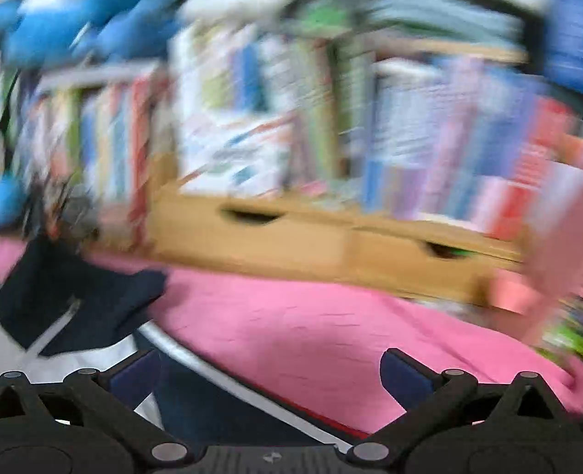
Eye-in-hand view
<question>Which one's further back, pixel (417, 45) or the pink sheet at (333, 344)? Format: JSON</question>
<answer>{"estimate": "pixel (417, 45)"}</answer>
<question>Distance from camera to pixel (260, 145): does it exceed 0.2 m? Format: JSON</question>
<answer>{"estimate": true}</answer>
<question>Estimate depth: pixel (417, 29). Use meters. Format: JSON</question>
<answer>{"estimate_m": 0.351}</answer>
